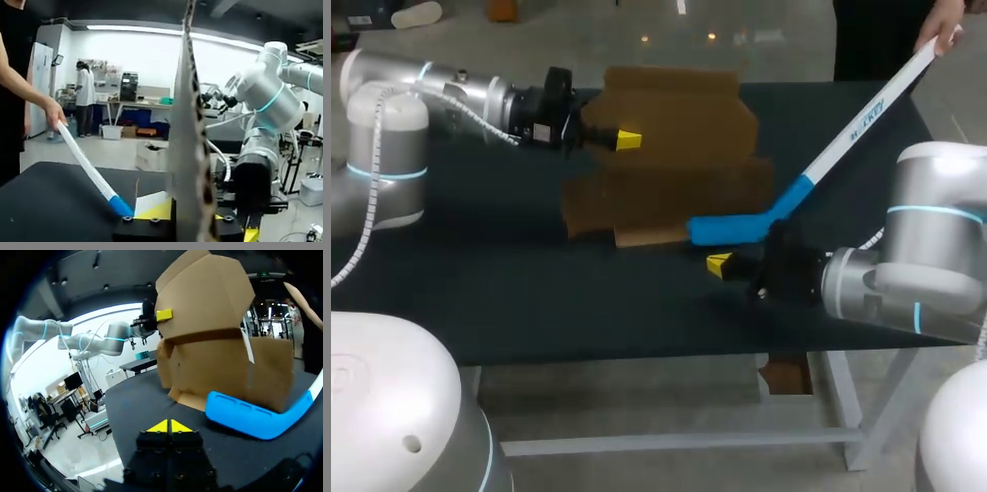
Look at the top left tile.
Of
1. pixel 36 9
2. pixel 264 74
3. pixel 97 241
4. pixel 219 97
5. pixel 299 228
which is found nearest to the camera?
pixel 97 241

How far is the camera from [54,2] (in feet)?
12.29

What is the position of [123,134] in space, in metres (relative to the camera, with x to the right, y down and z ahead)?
(-0.815, 0.279, 4.236)

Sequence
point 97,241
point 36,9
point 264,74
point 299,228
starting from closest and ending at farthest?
point 97,241 → point 264,74 → point 299,228 → point 36,9

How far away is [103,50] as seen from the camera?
15.401ft

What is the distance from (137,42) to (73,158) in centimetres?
329.1

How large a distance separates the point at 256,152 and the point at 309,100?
5.80 m

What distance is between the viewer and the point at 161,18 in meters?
4.20

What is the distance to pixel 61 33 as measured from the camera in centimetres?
402.5

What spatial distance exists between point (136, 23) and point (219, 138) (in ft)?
12.93

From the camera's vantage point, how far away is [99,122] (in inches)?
172.94

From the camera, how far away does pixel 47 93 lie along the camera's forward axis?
12.841ft

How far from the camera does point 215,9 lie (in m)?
3.72

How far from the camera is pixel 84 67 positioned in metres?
3.85

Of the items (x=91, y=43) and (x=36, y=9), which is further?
(x=91, y=43)

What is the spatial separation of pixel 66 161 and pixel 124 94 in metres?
2.23

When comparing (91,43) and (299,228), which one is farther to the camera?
(91,43)

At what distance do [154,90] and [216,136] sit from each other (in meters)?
3.50

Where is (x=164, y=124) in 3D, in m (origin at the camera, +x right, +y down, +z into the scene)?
(0.064, 0.086, 4.629)

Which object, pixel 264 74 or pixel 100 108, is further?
pixel 100 108

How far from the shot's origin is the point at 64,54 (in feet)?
14.32

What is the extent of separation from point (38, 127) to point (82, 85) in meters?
1.31

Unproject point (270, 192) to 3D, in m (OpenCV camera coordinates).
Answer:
(0.192, 0.127, 0.299)
